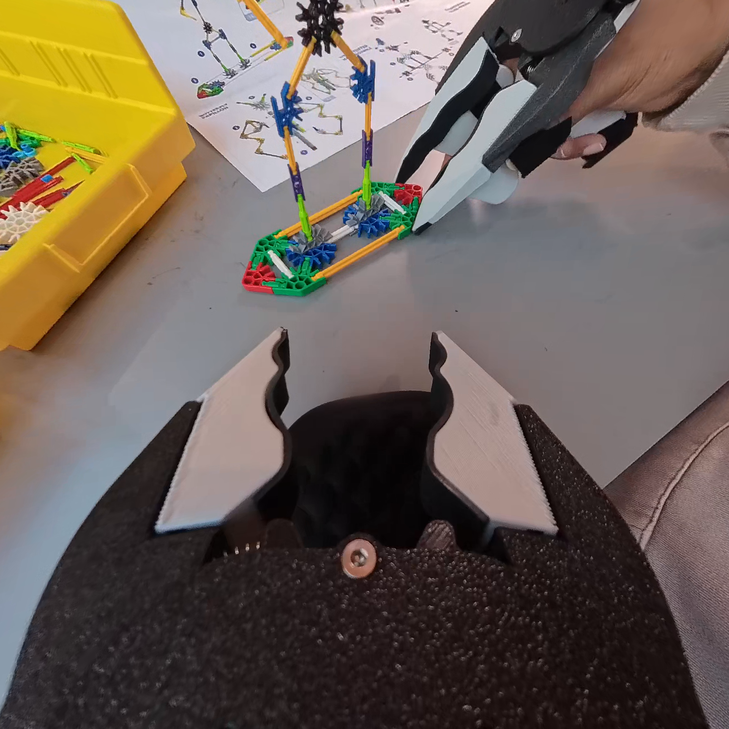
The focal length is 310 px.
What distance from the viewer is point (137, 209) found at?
22.1cm

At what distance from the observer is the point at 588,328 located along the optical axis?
0.213 meters

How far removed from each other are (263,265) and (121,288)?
107 millimetres

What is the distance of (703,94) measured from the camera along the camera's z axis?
0.184 meters

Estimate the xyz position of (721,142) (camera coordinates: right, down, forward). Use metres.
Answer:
(0.335, -0.208, 0.286)

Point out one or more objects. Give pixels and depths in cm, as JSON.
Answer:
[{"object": "toy model", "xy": [331, 240], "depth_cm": 24.0}]

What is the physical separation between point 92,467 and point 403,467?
0.177 meters

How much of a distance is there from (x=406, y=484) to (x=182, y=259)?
0.232 meters

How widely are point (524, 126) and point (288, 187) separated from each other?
189 millimetres

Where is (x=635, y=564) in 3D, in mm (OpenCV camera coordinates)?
(49, 36, 55)

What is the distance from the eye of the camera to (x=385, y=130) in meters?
0.307

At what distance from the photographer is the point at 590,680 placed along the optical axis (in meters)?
0.040

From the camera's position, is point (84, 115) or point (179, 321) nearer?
point (179, 321)

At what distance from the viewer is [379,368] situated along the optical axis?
201 mm

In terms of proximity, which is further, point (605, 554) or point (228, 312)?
point (228, 312)

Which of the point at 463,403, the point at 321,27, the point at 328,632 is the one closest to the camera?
the point at 328,632

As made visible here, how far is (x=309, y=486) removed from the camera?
6.04 inches

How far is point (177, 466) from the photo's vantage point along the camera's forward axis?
0.235ft
